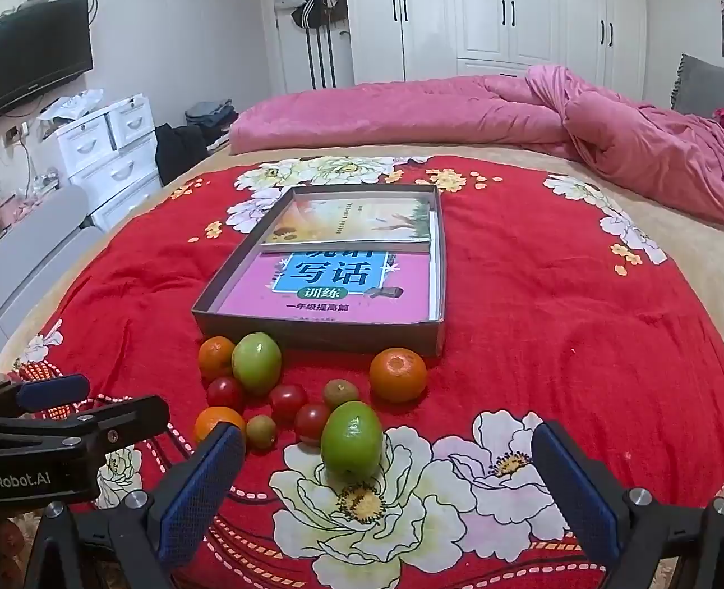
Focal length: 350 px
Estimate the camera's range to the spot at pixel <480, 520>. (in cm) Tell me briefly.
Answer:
The spot at pixel <480, 520> lies at roughly 16.1 centimeters from the camera.
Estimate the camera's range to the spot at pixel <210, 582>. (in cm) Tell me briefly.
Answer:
The spot at pixel <210, 582> lies at roughly 16.0 centimeters from the camera.
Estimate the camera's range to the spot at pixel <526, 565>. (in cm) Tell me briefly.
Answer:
The spot at pixel <526, 565> lies at roughly 13.7 centimeters from the camera.
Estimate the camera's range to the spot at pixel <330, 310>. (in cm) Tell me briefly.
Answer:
The spot at pixel <330, 310> lies at roughly 31.8 centimeters from the camera.
